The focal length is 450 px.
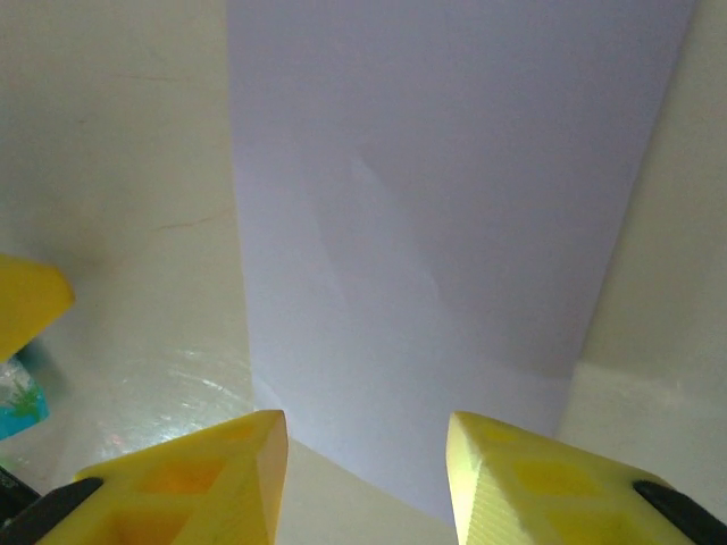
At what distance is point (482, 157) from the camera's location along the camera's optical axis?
9.8cm

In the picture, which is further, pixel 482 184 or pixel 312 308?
pixel 312 308

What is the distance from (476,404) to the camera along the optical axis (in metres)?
0.12

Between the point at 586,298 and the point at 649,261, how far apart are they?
0.01 metres

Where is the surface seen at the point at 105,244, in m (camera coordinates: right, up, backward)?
(-0.100, 0.011, -0.173)

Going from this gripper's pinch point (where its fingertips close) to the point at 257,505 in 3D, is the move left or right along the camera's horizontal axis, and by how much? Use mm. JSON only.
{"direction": "left", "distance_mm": 18}

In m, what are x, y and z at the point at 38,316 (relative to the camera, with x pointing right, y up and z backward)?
(-0.121, -0.016, -0.165)

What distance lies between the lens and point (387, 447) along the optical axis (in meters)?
0.14

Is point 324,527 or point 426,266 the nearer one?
point 426,266

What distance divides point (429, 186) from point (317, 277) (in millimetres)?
44

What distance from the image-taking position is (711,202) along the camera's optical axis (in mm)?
82

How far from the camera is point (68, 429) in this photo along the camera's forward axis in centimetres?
25.7

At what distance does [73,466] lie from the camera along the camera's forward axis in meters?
0.28

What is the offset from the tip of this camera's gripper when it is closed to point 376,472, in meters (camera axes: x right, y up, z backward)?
(0.004, -0.034, -0.057)

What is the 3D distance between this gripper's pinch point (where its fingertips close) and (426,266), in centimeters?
4.3

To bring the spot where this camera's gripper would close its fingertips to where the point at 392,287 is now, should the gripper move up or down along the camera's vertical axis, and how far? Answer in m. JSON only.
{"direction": "up", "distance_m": 0.030}

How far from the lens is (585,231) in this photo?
0.308ft

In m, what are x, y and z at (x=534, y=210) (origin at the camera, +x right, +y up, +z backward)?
(0.038, 0.014, -0.097)

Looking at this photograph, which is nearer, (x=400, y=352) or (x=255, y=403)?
(x=400, y=352)

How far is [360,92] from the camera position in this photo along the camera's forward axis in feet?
0.34

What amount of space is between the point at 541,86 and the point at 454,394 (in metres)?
0.08

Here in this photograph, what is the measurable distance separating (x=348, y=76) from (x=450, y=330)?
0.224 feet

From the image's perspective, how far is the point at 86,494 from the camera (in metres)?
0.06

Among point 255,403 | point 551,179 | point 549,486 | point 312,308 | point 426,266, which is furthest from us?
point 255,403

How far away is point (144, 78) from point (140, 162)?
2.7 centimetres

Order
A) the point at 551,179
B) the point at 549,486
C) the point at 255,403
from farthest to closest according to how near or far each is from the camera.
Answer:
1. the point at 255,403
2. the point at 551,179
3. the point at 549,486

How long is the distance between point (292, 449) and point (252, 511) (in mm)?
102
